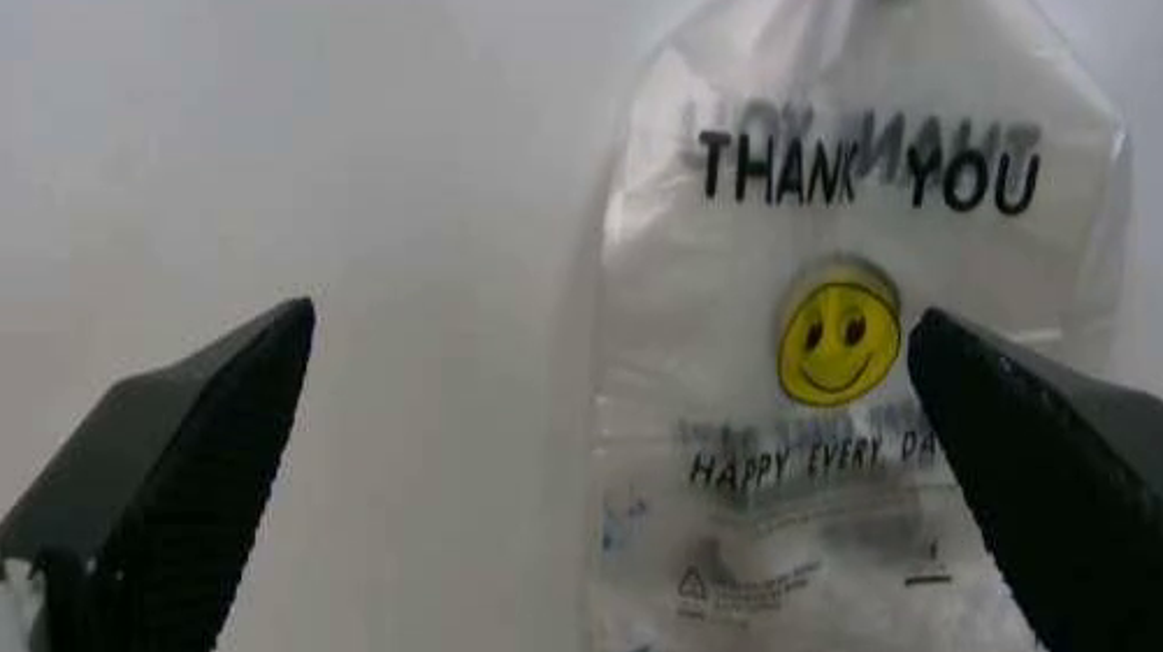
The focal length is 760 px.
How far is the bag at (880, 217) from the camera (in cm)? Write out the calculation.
Real span ≈ 33.1 cm
Opposite edges: (607, 207), (1122, 226)
Apparent span = √((1122 - 607)² + (226 - 207)²) = 515 px
Depth = focal length × real span / apparent span = 760 × 33.1 / 515 = 48.8 cm
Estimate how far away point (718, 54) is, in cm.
44.5
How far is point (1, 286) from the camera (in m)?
0.463
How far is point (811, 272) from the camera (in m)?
0.469
